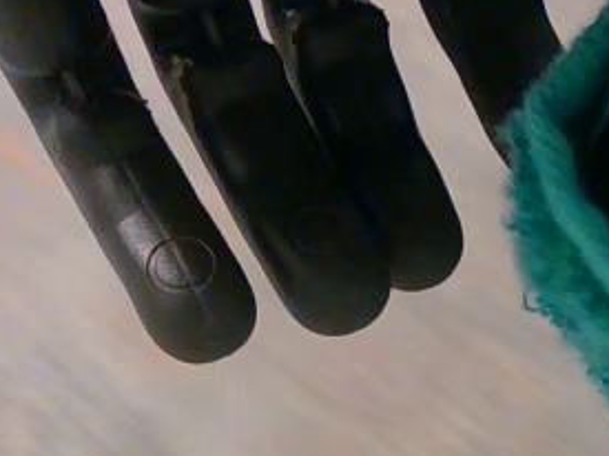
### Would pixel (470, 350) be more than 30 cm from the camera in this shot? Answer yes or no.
yes

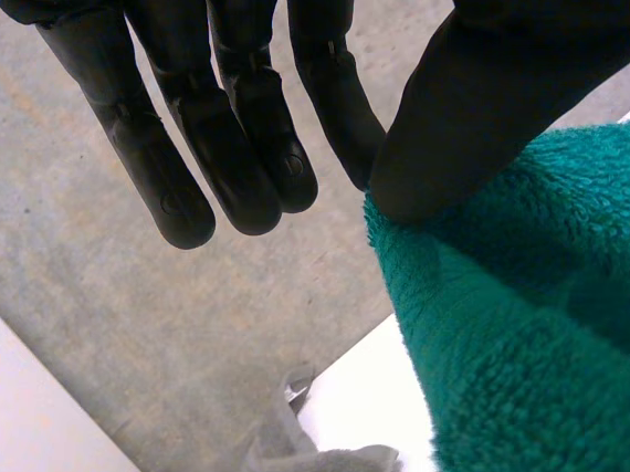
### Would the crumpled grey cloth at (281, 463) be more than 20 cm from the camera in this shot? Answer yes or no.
yes

